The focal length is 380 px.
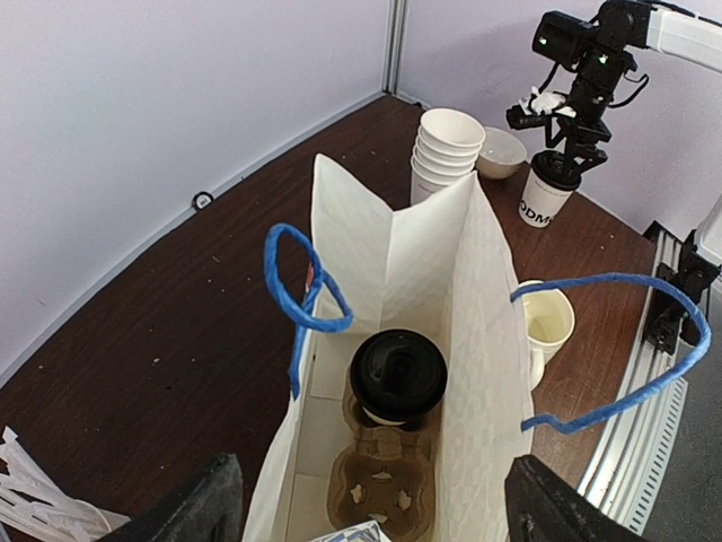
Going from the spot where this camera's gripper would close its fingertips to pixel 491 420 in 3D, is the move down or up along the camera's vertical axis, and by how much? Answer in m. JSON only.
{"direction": "down", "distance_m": 0.032}

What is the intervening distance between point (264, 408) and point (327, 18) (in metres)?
0.673

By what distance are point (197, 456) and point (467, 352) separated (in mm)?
331

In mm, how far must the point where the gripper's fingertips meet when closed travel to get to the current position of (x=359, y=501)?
328

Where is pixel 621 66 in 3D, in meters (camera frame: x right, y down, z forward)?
(0.319, -0.275, 0.357)

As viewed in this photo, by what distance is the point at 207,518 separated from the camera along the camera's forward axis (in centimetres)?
7.3

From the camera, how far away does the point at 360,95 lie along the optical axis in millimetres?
823

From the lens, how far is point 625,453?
0.400 metres

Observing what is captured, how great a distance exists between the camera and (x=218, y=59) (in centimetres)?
48.5

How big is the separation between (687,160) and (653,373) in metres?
0.422

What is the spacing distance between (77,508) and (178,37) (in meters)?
0.569

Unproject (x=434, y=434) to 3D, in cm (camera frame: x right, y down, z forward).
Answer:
(6.7, 15.8, 37.1)

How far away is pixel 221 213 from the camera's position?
1.944 feet

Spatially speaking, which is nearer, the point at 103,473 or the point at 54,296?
the point at 103,473

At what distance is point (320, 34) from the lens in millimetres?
614

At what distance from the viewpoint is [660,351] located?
49.1 centimetres

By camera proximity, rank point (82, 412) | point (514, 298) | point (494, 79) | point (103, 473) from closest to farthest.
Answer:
1. point (514, 298)
2. point (103, 473)
3. point (82, 412)
4. point (494, 79)

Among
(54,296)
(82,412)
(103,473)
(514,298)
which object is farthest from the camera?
(54,296)

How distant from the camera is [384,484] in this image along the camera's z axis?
1.234 feet

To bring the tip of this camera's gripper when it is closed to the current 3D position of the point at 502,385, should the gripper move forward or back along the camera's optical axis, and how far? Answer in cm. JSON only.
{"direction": "forward", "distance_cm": 11.4}

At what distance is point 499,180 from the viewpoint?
2.243ft

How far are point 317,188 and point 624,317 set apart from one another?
54.2 centimetres

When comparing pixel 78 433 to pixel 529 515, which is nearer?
pixel 529 515

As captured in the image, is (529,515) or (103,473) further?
(103,473)

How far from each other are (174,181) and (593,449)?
0.744m

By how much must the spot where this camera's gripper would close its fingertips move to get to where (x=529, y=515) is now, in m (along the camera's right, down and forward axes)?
(0.039, 0.006, -0.015)

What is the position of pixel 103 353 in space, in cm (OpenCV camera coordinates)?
(-37.7, 10.1, 43.7)
